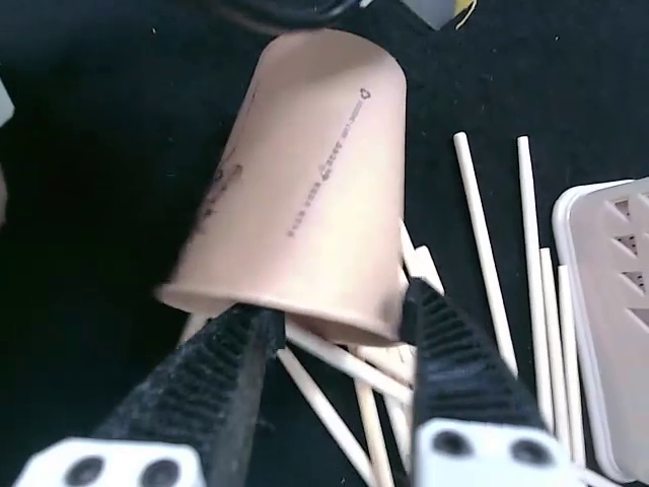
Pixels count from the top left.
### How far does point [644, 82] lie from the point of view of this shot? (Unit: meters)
0.263 meters.

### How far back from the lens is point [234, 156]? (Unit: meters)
Looks like 0.131 meters.

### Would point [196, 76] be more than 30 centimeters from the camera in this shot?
Nope

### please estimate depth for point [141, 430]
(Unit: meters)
I'd say 0.084 meters.

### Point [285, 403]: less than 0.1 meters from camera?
Nope

